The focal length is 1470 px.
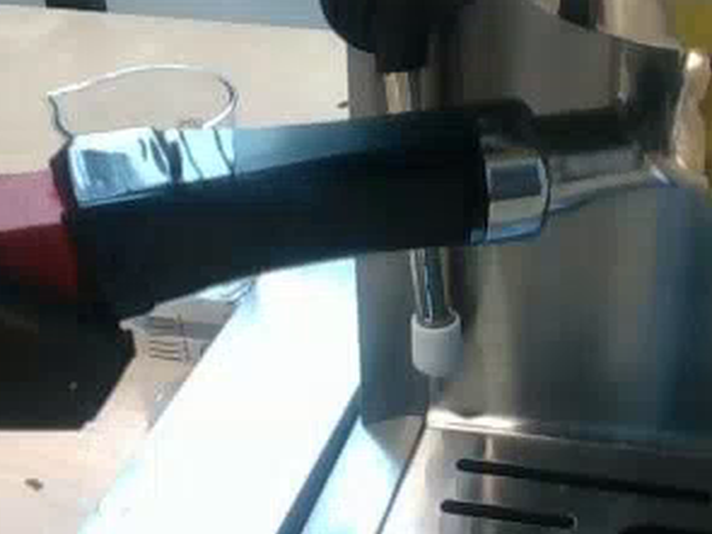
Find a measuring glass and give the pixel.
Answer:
(141, 100)

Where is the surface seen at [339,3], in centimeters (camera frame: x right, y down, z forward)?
(-0.3, -5.8, 33.3)

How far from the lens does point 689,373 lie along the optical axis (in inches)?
14.36

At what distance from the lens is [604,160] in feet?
0.89

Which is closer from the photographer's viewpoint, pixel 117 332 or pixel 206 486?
pixel 117 332

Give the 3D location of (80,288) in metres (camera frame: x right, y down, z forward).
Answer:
(-0.045, 0.004, 0.254)

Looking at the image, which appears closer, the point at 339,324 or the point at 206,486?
the point at 206,486

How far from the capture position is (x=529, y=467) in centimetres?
37.6

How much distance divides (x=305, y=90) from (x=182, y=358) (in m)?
0.26

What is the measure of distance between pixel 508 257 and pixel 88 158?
13.5 centimetres

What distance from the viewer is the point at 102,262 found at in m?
0.25

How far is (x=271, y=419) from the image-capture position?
16.35 inches

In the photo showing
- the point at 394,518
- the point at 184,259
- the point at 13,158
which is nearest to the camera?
the point at 184,259

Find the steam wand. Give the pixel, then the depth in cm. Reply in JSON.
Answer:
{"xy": [433, 305], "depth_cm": 36.9}

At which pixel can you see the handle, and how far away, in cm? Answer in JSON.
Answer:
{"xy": [286, 196], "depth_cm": 25.7}

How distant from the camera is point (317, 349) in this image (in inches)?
17.38

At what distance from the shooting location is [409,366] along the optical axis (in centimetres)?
39.5

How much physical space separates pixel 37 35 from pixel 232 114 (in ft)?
1.24

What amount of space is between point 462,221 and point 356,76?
0.317ft

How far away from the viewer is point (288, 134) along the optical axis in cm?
26.4
